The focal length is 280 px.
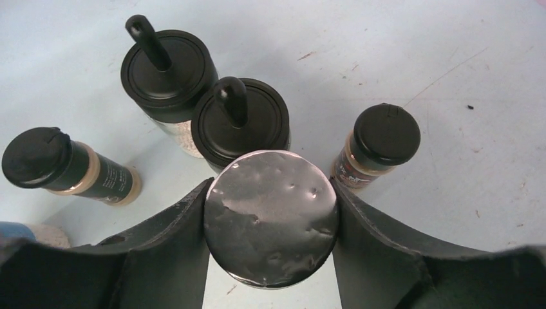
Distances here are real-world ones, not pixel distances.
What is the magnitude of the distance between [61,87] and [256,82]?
0.265 metres

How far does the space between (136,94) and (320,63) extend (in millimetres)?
201

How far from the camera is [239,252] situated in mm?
108

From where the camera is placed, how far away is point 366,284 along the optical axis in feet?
0.267

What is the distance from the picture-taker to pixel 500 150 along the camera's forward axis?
27.3cm

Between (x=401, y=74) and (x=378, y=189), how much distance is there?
133mm

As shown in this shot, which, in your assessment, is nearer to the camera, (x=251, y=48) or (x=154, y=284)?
(x=154, y=284)

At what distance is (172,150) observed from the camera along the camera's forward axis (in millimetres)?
283

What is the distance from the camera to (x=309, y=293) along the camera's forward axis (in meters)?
0.240

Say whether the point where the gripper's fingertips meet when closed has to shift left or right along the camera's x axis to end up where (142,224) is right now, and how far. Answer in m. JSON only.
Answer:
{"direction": "left", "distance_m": 0.041}

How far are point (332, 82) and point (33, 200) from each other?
0.328 m

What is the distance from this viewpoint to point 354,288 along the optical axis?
0.093 meters

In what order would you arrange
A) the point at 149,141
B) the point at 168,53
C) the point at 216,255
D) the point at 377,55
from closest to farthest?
the point at 216,255 → the point at 168,53 → the point at 149,141 → the point at 377,55

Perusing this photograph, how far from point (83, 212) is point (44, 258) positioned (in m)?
0.280

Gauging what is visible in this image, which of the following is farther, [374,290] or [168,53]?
[168,53]

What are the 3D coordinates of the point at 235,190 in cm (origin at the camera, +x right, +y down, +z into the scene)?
(-1.7, 1.5, 11.6)

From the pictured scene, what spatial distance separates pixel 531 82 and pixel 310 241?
0.338 m

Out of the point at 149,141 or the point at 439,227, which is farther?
the point at 149,141

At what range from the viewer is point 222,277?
0.245 metres

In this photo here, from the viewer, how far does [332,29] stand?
0.323 m

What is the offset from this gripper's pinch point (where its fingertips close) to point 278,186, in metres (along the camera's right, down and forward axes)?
(0.003, -0.004, -0.033)

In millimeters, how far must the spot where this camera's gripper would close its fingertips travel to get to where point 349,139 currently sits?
77

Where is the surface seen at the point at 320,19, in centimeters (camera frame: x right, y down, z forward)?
(5.3, -16.0, 32.8)

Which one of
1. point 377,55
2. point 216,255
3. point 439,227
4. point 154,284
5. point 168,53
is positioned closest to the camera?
point 154,284

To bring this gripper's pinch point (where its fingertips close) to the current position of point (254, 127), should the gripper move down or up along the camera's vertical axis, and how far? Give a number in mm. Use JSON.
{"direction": "up", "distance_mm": 33}

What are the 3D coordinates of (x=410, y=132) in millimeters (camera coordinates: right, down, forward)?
(83, -14, 170)

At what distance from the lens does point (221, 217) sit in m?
0.112
